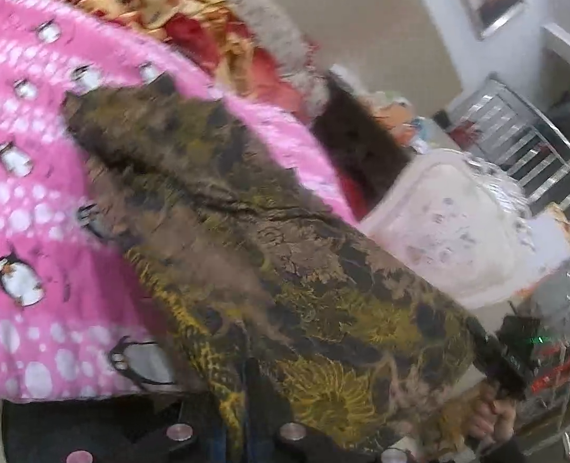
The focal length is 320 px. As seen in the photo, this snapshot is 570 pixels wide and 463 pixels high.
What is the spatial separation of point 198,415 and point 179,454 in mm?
17

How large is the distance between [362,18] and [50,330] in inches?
73.27

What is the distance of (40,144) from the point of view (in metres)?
0.260

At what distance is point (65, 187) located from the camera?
25.6cm

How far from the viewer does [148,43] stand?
21.73 inches

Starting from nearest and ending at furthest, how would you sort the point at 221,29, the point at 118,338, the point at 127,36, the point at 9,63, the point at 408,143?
1. the point at 118,338
2. the point at 9,63
3. the point at 127,36
4. the point at 221,29
5. the point at 408,143

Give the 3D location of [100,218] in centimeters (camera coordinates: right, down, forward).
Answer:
(-16.9, -1.7, 26.5)

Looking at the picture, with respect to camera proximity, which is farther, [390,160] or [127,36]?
[390,160]

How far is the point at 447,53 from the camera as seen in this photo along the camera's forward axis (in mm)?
1821

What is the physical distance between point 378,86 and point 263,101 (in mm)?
1116

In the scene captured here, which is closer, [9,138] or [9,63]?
[9,138]

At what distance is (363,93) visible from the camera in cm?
170.2

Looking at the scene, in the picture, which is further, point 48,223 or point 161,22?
point 161,22

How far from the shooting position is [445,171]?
0.885 m

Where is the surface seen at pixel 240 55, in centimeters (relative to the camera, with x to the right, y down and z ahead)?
(-13.2, -63.6, 103.2)

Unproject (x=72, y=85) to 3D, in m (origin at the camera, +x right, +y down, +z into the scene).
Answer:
(-0.284, -0.222, 0.353)

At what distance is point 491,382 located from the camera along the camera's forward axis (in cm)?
37.4

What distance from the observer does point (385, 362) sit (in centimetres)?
14.2

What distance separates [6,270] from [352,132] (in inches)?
63.04

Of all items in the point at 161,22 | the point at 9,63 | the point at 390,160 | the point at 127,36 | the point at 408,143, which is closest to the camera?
the point at 9,63

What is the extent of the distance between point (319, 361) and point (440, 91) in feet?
8.448

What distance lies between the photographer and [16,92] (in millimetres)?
264

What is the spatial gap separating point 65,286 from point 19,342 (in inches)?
2.46
